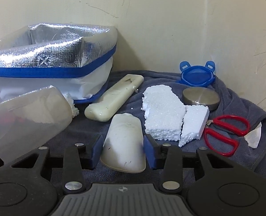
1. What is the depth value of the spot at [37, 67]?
9.0 inches
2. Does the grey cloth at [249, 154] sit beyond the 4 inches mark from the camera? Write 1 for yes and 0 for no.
1
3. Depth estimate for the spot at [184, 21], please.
17.0 inches
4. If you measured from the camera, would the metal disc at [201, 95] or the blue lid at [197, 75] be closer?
the metal disc
